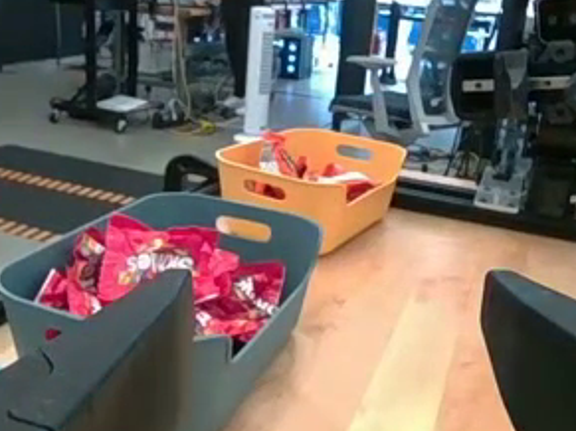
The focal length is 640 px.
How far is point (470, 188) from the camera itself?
79.6cm

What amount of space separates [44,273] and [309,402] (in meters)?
0.18

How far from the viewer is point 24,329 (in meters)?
0.33

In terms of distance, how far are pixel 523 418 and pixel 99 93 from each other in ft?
16.04

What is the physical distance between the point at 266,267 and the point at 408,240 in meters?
0.25

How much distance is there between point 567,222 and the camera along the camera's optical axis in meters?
0.71

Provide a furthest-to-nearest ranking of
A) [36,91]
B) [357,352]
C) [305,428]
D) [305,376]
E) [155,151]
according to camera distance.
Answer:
[36,91] > [155,151] > [357,352] > [305,376] > [305,428]

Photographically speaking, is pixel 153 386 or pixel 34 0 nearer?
pixel 153 386

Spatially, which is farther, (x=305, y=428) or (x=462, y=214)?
(x=462, y=214)

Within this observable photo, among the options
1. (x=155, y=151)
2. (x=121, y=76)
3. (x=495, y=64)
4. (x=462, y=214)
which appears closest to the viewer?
(x=495, y=64)

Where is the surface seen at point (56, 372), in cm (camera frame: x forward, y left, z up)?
(6.9, 2.5, -1.7)

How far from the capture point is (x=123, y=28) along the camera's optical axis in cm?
447.9

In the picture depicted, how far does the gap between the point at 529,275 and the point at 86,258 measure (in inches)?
16.22

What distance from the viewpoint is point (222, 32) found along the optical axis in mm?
4358

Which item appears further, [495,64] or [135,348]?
[495,64]

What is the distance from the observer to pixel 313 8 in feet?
14.75

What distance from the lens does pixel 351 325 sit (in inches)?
19.60

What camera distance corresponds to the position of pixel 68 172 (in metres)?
3.56

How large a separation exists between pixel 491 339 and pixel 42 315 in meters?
0.27

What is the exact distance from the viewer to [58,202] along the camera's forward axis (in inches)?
122.92

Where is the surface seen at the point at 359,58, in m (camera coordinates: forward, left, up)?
(3.203, -0.360, 0.795)

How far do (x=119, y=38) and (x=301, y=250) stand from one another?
14.344 feet

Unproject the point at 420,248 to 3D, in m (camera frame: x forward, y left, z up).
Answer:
(0.655, -0.135, -0.033)
